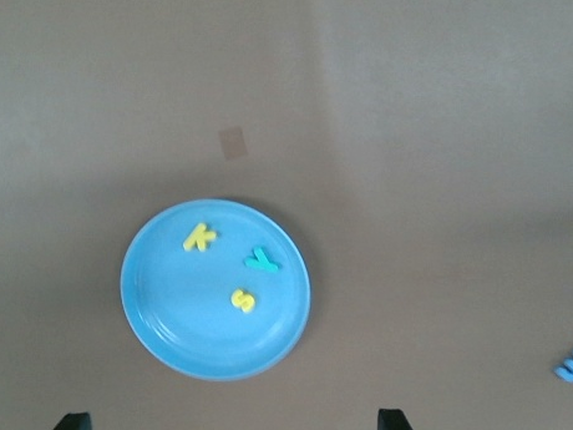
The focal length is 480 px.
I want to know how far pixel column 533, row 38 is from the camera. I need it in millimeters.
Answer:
Depth: 468 millimeters.
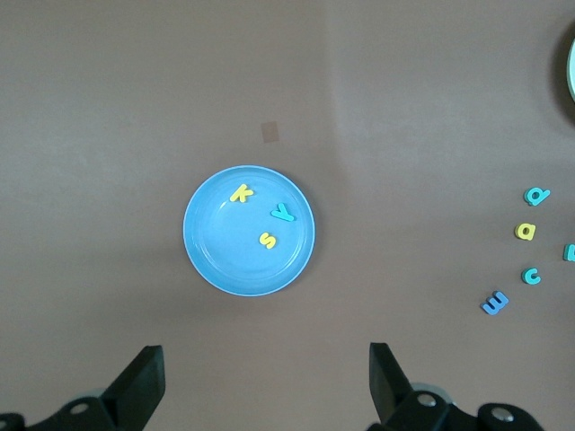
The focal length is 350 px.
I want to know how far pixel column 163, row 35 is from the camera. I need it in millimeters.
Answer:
Depth: 520 millimeters.
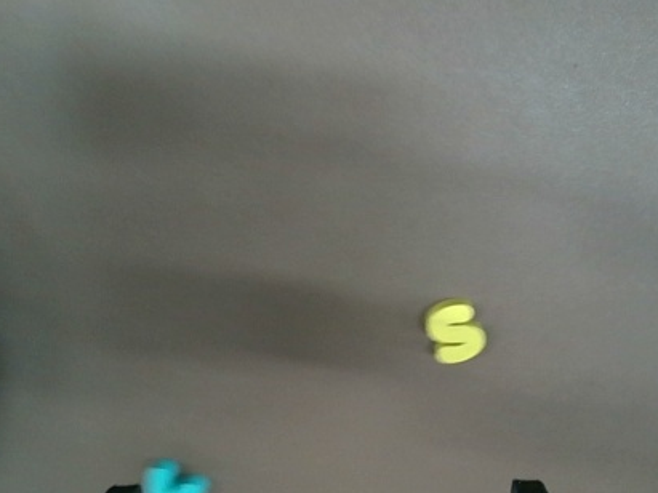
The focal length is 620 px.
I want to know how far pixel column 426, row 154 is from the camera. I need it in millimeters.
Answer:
Depth: 235 millimeters.
